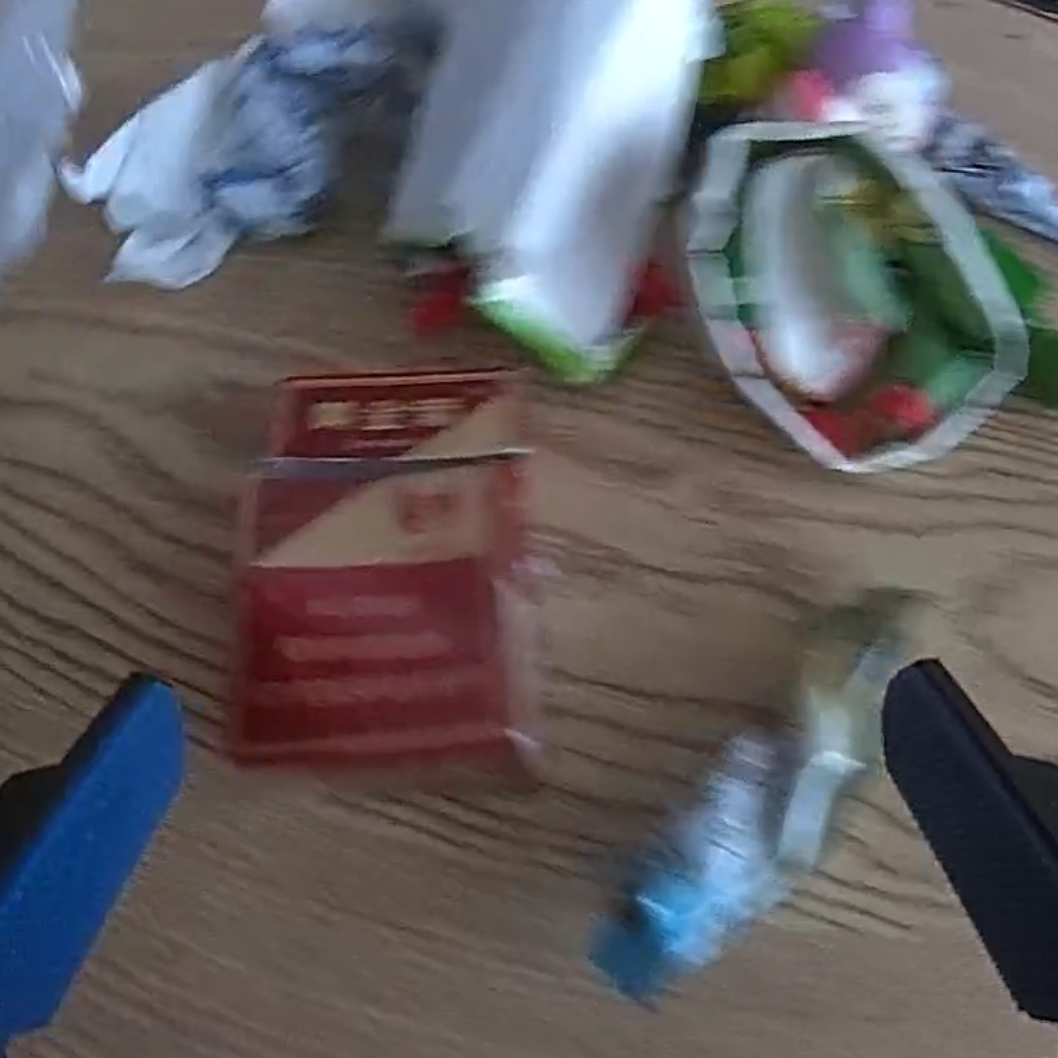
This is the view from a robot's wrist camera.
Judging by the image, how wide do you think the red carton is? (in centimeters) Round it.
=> About 6 cm.
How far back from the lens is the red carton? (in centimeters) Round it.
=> I'd estimate 17 cm.
